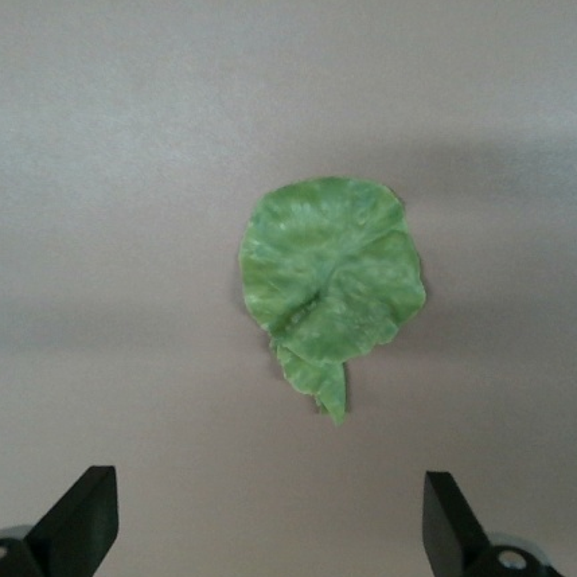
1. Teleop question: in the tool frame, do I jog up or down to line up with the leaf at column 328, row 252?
Up.
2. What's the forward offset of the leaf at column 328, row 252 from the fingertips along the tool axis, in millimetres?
Approximately 148 millimetres.
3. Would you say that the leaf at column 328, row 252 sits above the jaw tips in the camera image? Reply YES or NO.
YES.
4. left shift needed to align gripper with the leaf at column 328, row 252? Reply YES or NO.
NO
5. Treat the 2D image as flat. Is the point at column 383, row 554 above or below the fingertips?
Below.
